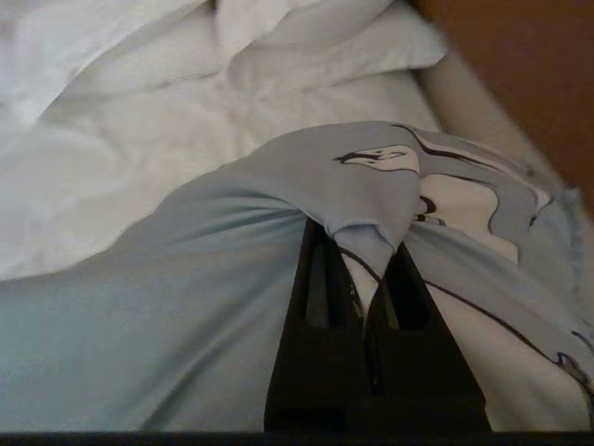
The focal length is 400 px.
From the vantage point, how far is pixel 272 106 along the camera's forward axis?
2.680 ft

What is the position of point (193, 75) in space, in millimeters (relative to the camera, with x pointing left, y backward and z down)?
(211, -826, -302)

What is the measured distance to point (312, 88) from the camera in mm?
834

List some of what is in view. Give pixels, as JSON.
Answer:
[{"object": "penguin pillow", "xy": [183, 297]}]

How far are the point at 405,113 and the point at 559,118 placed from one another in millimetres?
358

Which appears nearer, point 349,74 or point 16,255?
point 16,255

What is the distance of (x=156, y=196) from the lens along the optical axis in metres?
0.68

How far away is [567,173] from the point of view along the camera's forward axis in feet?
1.75

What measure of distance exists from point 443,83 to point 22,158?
83.4 cm

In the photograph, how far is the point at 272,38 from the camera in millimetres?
694

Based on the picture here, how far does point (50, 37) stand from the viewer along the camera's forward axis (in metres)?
0.70

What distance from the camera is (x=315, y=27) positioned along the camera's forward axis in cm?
70.3

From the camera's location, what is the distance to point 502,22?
0.60 metres

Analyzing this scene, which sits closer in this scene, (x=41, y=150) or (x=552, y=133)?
(x=552, y=133)

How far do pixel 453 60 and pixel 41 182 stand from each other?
807mm

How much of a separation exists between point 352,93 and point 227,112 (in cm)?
27.0

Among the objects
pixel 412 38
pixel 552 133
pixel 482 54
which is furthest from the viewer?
pixel 412 38

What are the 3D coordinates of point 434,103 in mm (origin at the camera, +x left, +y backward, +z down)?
(-305, -864, -264)
